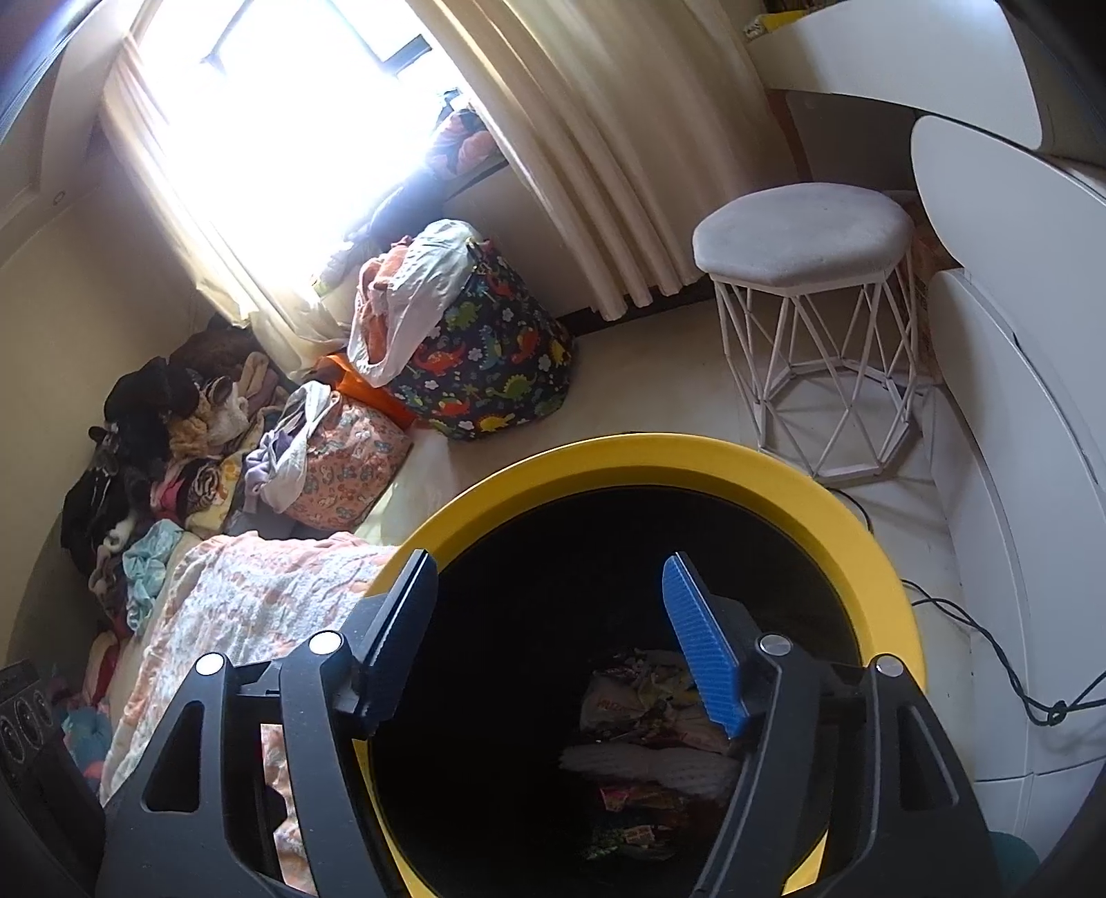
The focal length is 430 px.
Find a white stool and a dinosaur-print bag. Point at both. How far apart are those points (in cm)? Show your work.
White stool: at (796, 241), depth: about 43.2 cm
Dinosaur-print bag: at (493, 366), depth: about 110.6 cm
Difference in the image plane: about 47.3 cm
Depth difference = 110.6 - 43.2 = 67.4 cm
Total distance = sqrt(difference in the image plane^2 + depth difference^2) = sqrt(47.3^2 + 67.4^2) = 82.3 cm
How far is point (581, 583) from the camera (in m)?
0.269
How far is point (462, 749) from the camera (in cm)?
22.7
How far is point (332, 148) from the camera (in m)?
1.242
